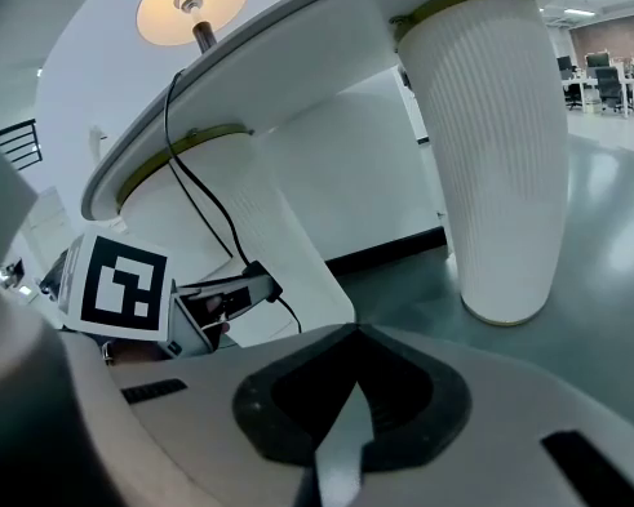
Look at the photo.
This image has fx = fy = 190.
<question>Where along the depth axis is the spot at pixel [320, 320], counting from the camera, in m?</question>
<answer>0.565 m</answer>
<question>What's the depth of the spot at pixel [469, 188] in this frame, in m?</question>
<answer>0.265 m</answer>
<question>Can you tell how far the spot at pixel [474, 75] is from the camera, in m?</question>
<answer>0.142 m</answer>
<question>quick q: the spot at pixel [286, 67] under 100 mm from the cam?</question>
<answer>nope</answer>
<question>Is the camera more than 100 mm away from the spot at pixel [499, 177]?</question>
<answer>yep</answer>
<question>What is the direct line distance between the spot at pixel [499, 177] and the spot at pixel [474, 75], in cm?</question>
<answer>16.2 cm</answer>
